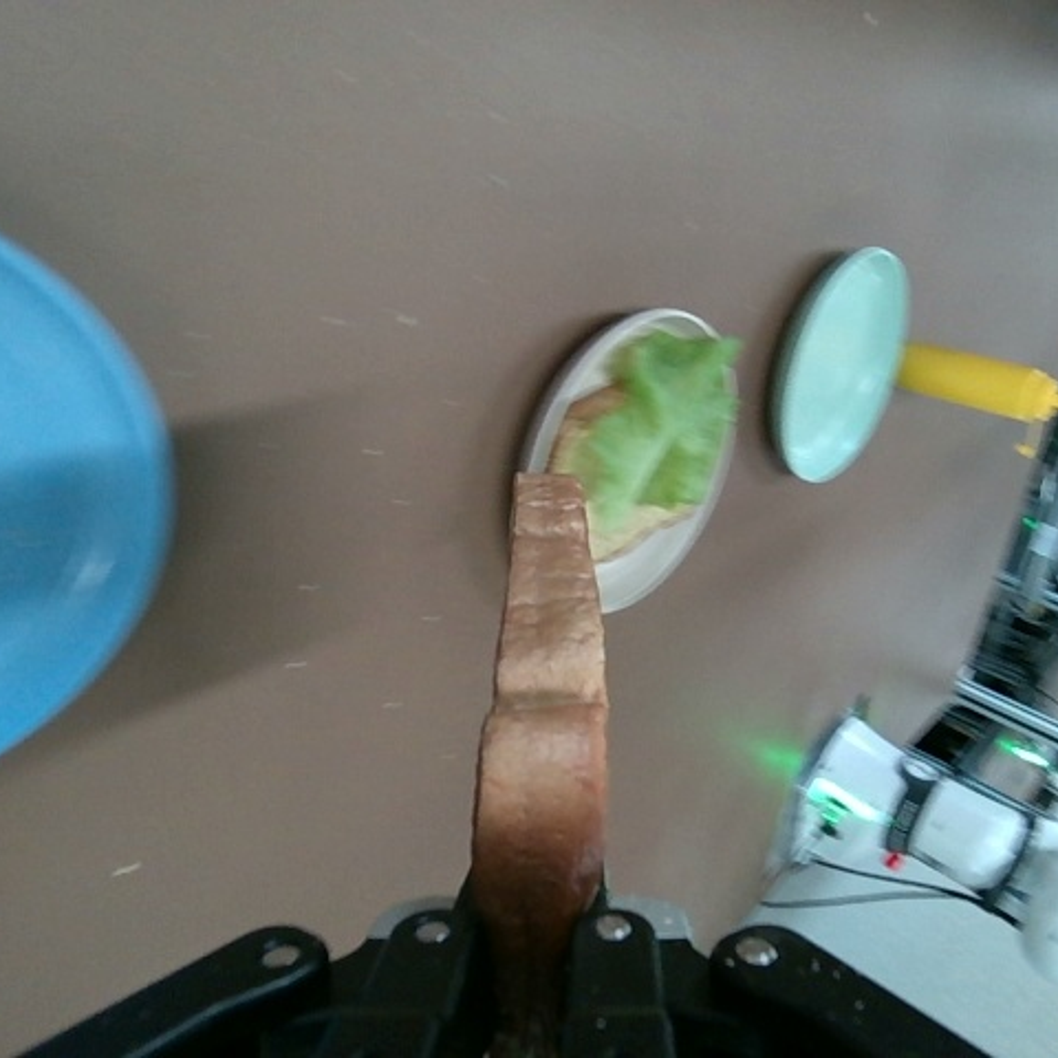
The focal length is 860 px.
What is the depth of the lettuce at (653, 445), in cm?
54.1
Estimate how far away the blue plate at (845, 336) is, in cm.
69.9
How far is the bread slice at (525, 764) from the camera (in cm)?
12.3
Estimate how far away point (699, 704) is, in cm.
80.2
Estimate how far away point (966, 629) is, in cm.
162.1
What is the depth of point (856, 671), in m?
1.15
